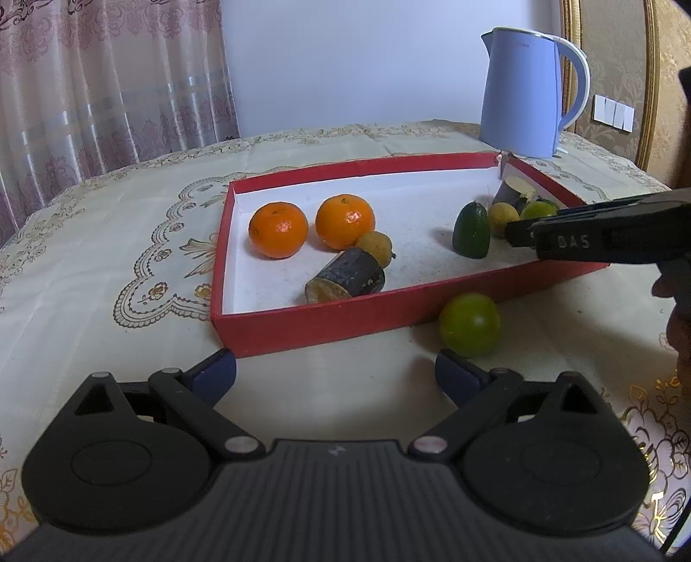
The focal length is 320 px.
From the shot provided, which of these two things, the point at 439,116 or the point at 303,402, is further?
the point at 439,116

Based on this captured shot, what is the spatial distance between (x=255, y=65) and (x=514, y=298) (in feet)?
4.07

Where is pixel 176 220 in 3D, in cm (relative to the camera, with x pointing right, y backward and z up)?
(-17.1, -30.9, 5.8)

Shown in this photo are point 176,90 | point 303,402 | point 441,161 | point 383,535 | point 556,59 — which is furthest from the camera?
point 176,90

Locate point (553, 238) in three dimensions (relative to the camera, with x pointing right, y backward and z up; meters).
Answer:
(0.105, -0.131, 0.018)

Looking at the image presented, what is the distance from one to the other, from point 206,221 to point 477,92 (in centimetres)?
104.9

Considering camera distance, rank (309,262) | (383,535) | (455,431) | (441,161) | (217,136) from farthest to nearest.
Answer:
(217,136), (441,161), (309,262), (455,431), (383,535)

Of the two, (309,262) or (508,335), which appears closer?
(508,335)

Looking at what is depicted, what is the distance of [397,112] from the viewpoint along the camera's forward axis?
1047mm

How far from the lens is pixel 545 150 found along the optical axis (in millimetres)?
447

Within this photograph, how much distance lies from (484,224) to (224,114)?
126.2cm

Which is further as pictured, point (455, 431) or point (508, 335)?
point (508, 335)

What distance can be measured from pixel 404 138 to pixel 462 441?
0.53 m

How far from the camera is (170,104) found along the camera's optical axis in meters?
0.91

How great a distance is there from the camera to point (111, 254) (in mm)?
265

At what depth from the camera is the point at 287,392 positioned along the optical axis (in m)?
0.15

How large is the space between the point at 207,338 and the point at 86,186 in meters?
0.56

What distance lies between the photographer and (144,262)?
0.820 feet

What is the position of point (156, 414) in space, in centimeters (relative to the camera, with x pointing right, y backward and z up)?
(-5.9, -8.5, -4.5)

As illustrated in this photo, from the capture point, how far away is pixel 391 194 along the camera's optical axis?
31.1 cm

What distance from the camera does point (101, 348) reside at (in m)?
0.17

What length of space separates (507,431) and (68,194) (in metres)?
0.73

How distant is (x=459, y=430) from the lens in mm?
64
